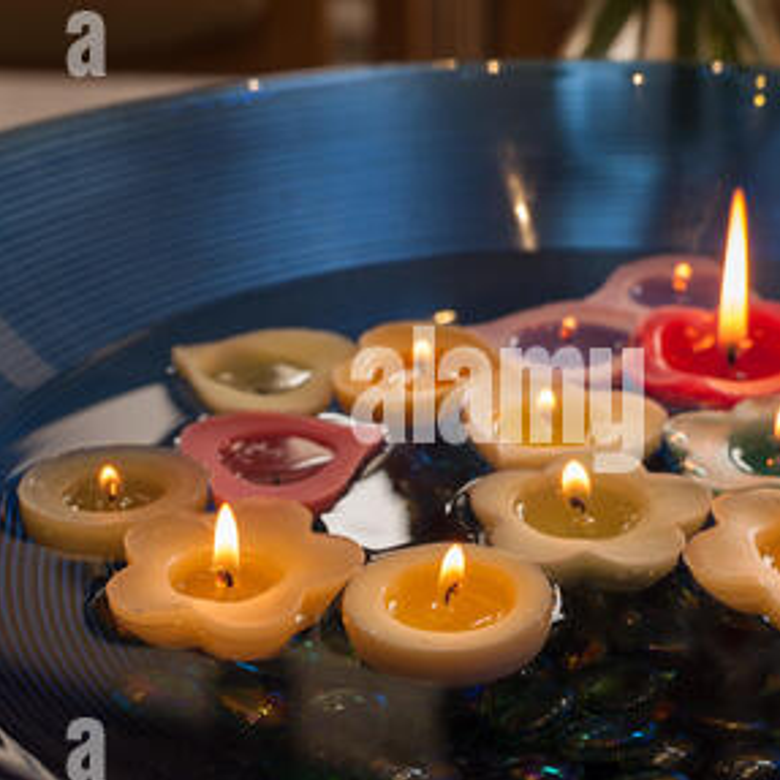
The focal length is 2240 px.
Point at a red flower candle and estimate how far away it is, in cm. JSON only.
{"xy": [732, 341], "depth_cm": 58.2}
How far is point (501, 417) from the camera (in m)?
0.540
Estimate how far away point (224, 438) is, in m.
0.535
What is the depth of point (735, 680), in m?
0.458
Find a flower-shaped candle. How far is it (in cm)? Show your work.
Pixel: (229, 580)
Edges: (107, 596), (362, 561)
Apparent span = √((362 - 107)² + (596 - 561)²) = 257 px
Physical span ≈ 5.5 cm
Depth = focal length × physical span / apparent span = 2240 × 5.5 / 257 = 47.9 cm
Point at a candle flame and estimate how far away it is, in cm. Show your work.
Pixel: (735, 278)
Edges: (732, 349), (740, 191)
Apparent span = √((740 - 732)² + (349 - 191)²) = 158 px
Physical span ≈ 4.1 cm
Depth = focal length × physical span / apparent span = 2240 × 4.1 / 158 = 58.1 cm
